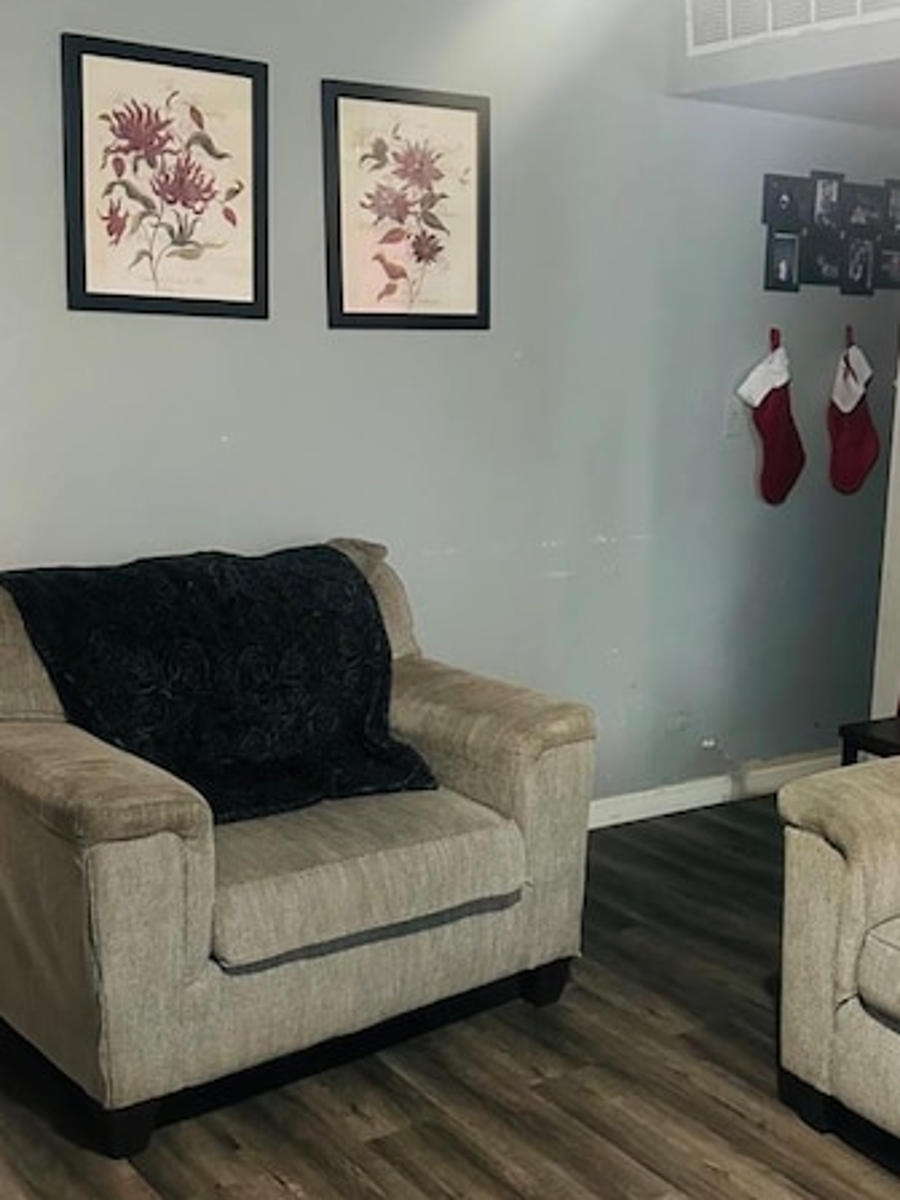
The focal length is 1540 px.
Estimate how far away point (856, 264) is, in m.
4.668
